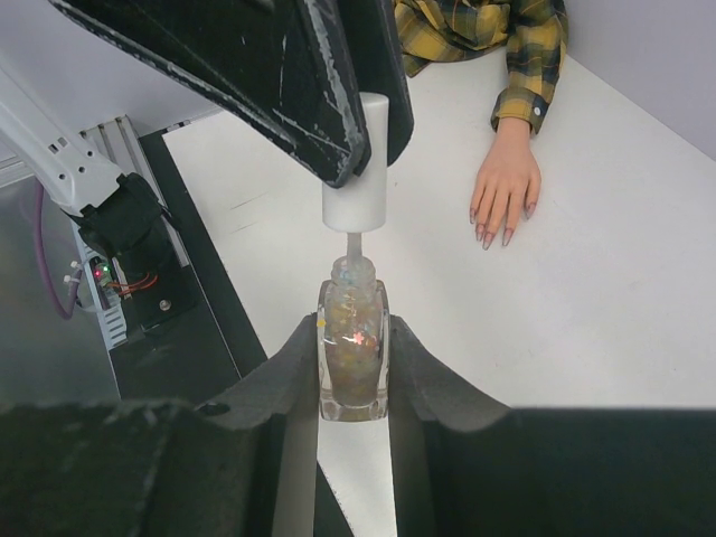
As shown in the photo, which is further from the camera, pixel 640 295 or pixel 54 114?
pixel 640 295

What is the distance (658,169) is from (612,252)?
180 mm

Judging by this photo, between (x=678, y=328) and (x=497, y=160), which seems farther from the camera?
(x=497, y=160)

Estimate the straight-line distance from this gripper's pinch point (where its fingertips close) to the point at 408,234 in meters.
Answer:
0.458

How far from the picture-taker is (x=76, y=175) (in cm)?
41.9

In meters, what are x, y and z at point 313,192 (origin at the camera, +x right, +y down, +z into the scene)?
(-0.067, -0.119, 0.641)

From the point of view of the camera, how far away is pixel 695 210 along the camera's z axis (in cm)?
59.8

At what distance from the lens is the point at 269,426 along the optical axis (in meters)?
0.063

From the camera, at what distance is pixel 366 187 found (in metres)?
0.103

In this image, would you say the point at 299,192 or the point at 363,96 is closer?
the point at 363,96

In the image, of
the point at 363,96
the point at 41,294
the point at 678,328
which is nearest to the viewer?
the point at 363,96

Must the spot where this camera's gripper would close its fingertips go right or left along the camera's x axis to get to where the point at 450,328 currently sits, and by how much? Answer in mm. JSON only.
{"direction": "right", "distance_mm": 111}

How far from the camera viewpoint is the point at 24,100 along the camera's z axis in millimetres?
371

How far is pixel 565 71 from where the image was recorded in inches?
30.00

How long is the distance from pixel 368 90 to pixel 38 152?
0.417 metres

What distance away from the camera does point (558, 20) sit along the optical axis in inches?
28.55

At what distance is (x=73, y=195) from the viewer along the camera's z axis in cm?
42.2

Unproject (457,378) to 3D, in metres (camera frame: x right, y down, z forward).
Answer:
(0.020, 0.022, 0.091)

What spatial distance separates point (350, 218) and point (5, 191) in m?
0.786

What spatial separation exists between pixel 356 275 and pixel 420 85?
724 mm

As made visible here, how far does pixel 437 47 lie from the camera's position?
0.757 meters

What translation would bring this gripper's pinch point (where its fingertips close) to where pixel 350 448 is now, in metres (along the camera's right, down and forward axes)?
(-0.008, 0.166, 0.310)

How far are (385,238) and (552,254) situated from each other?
0.724 ft

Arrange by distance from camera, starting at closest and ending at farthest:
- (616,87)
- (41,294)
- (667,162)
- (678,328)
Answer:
(678,328) → (41,294) → (667,162) → (616,87)

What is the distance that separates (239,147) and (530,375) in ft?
1.772

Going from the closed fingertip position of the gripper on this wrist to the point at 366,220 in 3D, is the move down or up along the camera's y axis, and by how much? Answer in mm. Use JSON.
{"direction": "up", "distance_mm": 31}

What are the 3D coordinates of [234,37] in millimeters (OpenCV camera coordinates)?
(-26, -50, 92)
